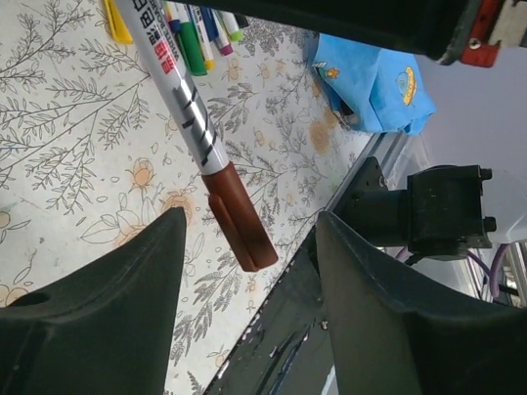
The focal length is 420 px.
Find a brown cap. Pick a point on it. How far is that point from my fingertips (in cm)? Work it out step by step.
Where the fingertips would meet: pixel (253, 218), depth: about 14.9 cm
Brown cap: pixel (230, 201), depth: about 13.1 cm
Ahead = object depth - fingertip depth = 13.1 - 14.9 = -1.8 cm
Right of the fingertips: about -0.7 cm
Down from the fingertips: about -0.7 cm
Distance = sqrt(ahead^2 + right^2 + down^2) = sqrt((-1.8)^2 + (-0.7)^2 + (-0.7)^2) = 2.1 cm
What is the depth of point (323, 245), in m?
0.132
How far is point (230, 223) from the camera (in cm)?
13.4
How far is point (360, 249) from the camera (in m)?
0.104
